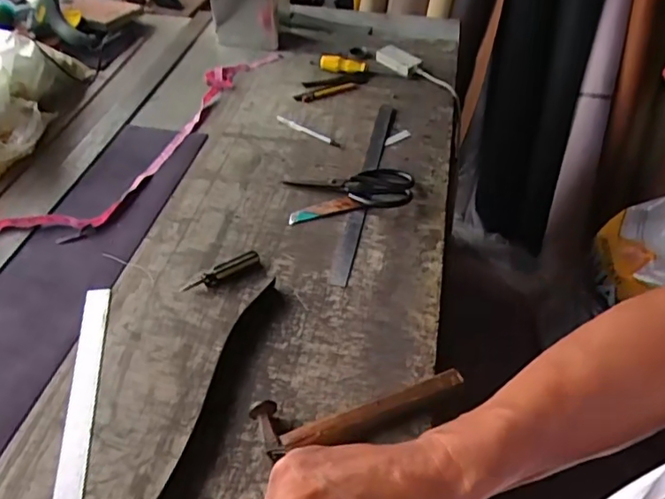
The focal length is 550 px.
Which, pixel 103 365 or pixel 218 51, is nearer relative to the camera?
pixel 103 365

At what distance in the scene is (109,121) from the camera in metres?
1.051

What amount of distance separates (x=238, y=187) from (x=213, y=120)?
222 millimetres

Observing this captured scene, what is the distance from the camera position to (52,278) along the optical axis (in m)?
0.799

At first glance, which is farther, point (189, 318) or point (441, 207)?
point (441, 207)

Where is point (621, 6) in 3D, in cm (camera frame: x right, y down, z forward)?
(84.7, -71.2, 162.9)

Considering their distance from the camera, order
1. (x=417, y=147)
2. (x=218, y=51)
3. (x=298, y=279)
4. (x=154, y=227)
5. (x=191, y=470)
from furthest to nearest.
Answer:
(x=218, y=51) > (x=417, y=147) > (x=154, y=227) > (x=298, y=279) > (x=191, y=470)

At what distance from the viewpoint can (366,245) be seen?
83.9 cm

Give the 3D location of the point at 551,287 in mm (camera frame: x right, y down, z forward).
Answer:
(754, 131, 1892)

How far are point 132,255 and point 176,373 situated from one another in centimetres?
22.3

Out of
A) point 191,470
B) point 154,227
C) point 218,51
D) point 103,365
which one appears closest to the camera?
point 191,470

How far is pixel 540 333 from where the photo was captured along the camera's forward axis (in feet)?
6.158

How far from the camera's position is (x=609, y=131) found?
181.4 cm

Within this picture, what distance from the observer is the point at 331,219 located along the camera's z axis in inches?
34.65

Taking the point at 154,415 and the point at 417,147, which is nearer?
the point at 154,415

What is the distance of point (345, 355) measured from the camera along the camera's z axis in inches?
27.33

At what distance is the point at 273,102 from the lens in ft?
3.749

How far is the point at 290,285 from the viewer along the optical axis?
782 mm

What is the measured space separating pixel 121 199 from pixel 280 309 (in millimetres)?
357

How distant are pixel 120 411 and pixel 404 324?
0.362 m

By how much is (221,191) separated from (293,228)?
0.166 metres

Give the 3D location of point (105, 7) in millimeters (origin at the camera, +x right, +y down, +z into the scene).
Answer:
(-546, -582, 1362)

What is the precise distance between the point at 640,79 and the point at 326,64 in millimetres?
1198
